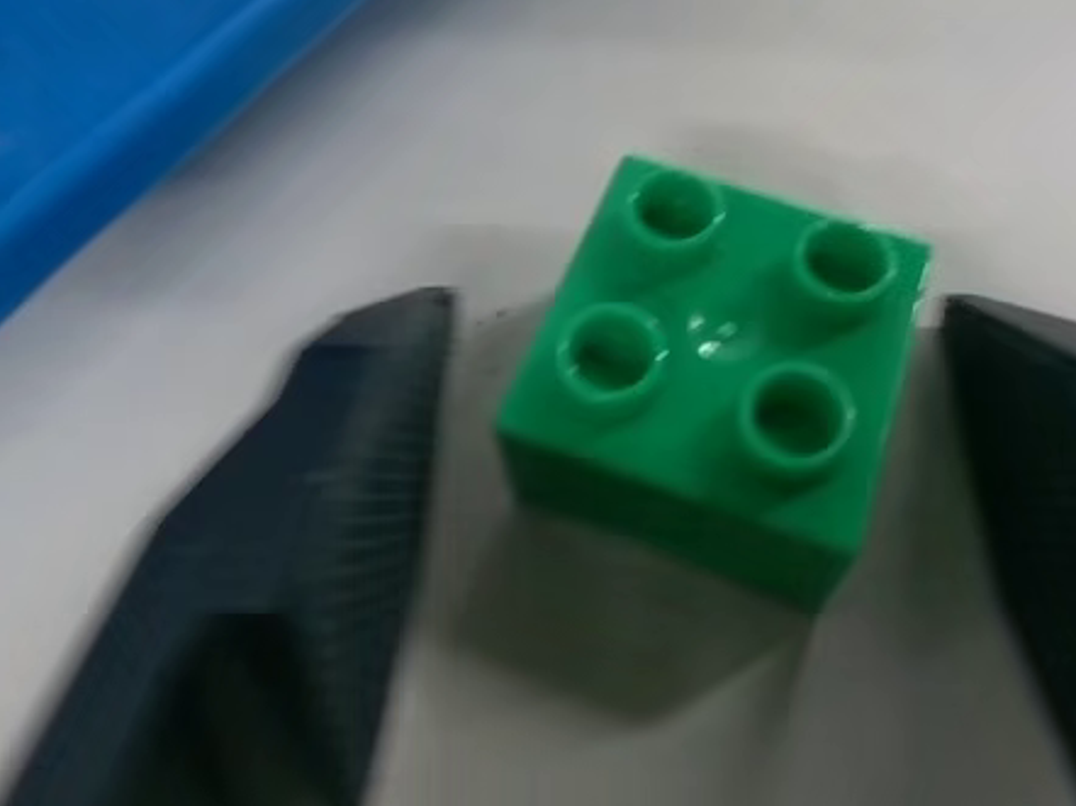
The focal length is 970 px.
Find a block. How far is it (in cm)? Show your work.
Position in the image: (719, 373)
Opposite edges: (652, 545), (789, 203)
Span in the image = sqrt((789 - 652)**2 + (545 - 203)**2) = 368 px
Real span ~ 3.4 cm
Distance = focal length * real span / span in the image = 970 * 3.4 / 368 = 9.0 cm
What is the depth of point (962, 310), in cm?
9.9
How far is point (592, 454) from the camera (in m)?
0.08
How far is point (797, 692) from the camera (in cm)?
8.4
